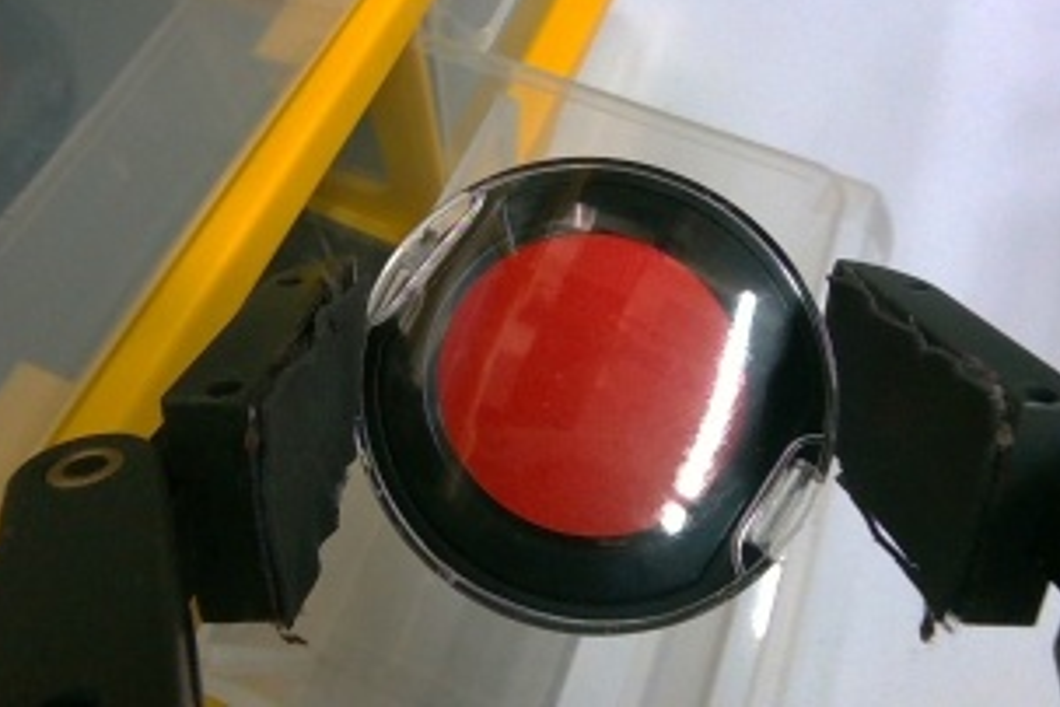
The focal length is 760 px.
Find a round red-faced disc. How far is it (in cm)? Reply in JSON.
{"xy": [585, 337], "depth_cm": 8.6}
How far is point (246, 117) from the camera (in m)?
0.12
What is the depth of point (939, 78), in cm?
28.7
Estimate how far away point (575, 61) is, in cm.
26.6
